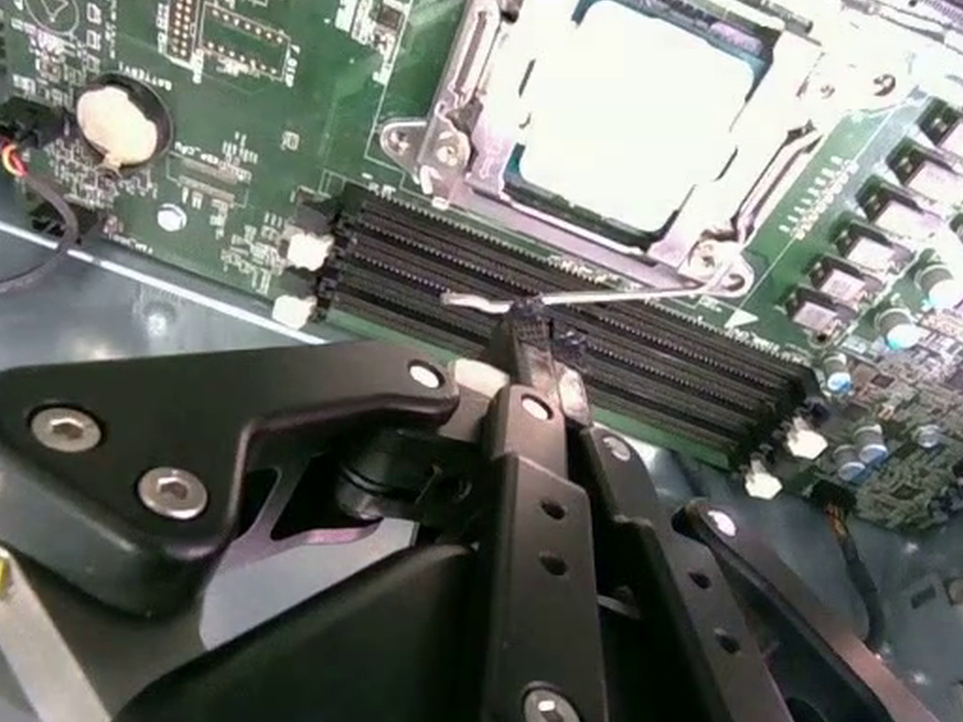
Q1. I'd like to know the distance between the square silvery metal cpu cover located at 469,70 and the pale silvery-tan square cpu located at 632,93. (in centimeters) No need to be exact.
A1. It comes to 4 cm.

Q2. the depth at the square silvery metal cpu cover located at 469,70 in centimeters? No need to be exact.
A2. It's roughly 16 cm from the lens.

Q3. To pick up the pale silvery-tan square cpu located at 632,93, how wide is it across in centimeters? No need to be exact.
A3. 4 cm wide.

